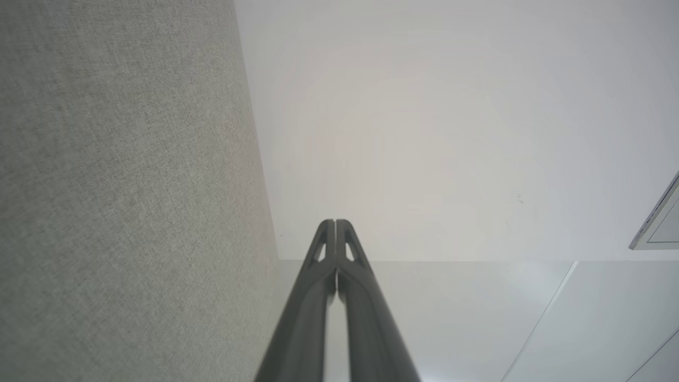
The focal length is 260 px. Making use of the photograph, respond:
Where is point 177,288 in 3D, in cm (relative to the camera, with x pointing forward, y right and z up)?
(21.2, -13.3, -8.7)

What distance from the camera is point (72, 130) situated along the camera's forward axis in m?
0.132

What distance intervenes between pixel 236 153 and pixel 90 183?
0.204 metres

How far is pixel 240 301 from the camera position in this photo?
33.5 centimetres

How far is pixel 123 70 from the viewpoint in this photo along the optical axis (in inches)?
6.36

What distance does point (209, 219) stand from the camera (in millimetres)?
263

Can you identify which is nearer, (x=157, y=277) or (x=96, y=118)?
(x=96, y=118)

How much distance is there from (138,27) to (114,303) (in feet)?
0.604

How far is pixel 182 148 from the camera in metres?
0.222

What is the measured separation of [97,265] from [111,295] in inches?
0.89

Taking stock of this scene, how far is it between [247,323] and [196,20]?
1.234ft

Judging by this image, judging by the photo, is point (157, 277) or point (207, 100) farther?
point (207, 100)

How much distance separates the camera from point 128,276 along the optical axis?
0.548 feet

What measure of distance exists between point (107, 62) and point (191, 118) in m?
0.087

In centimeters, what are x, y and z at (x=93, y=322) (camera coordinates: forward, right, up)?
(14.3, -14.2, -8.0)

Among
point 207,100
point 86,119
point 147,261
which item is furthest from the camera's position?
point 207,100

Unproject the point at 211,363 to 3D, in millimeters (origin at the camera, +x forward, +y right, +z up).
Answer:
(267, -133, -188)

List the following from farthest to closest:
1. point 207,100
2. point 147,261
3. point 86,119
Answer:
point 207,100 → point 147,261 → point 86,119

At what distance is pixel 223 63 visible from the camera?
0.311m

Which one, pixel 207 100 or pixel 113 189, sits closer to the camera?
pixel 113 189

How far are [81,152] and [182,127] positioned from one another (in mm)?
92

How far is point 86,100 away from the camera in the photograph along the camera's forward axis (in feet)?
0.453

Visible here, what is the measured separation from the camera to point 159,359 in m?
0.194
